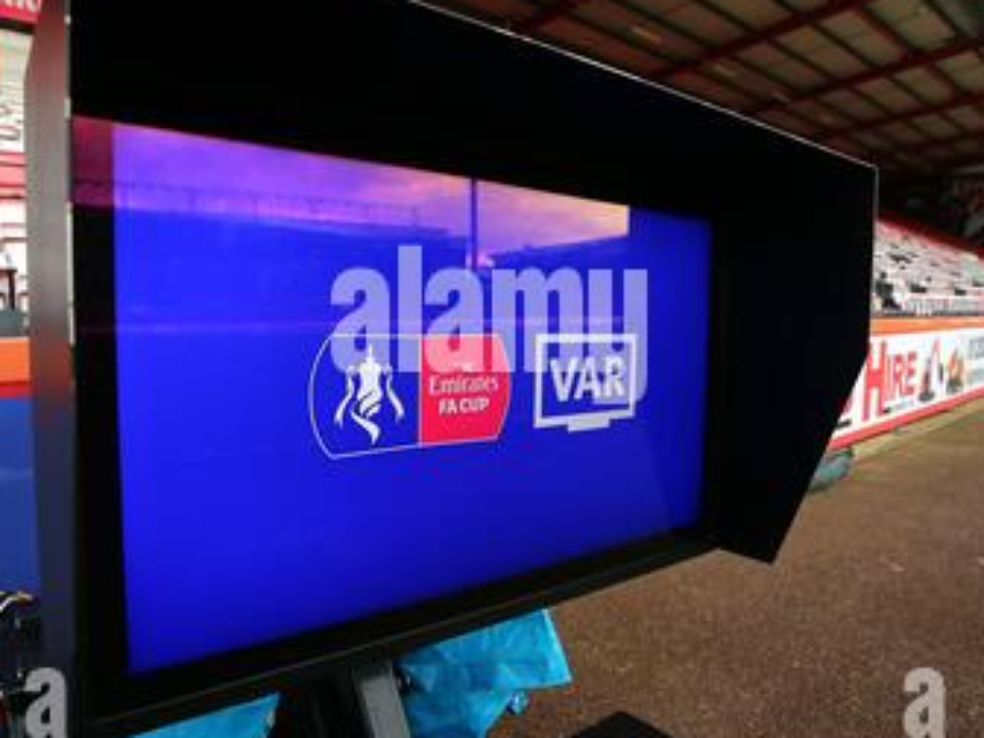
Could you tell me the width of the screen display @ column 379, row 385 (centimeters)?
I'd say 50.1 cm.

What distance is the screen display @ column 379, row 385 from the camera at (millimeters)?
I'd say 661 mm.

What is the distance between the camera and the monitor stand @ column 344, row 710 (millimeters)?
I'd estimate 719 mm.

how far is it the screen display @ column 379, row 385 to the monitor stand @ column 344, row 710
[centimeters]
Close to 31.3 cm.

